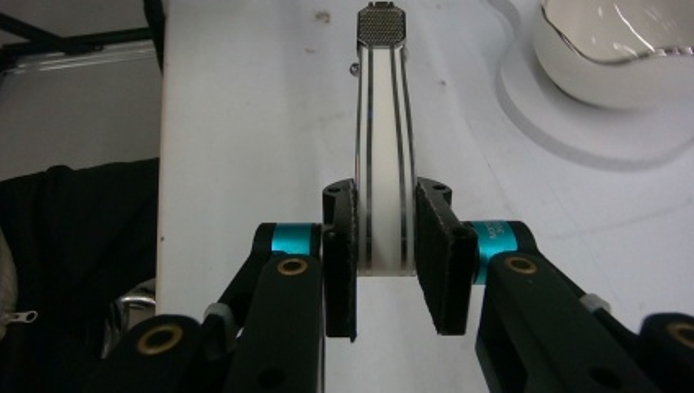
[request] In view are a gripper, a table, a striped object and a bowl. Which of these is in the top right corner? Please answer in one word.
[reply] Bowl
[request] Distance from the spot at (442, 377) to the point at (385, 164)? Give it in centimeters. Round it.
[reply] 17
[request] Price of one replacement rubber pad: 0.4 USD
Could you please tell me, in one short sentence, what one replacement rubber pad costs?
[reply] One replacement rubber pad costs 0.4 USD.
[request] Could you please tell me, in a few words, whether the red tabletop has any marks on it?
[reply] The tabletop is white, with some marks.
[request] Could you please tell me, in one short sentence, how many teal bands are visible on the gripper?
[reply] There are two teal bands on the gripper.
